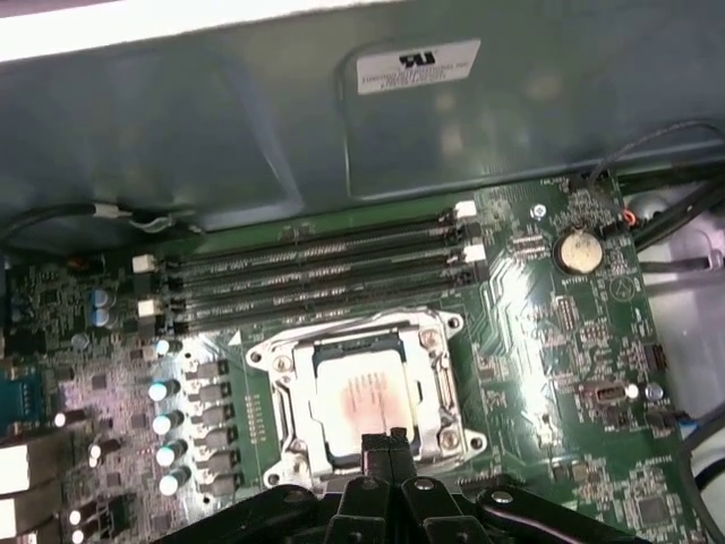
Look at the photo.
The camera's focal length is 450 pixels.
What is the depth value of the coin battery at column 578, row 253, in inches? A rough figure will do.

About 8 inches.

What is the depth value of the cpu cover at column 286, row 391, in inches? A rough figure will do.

About 8 inches.

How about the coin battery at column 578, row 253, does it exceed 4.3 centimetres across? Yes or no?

no

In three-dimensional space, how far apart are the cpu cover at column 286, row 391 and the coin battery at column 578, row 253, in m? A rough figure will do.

Around 0.15 metres.

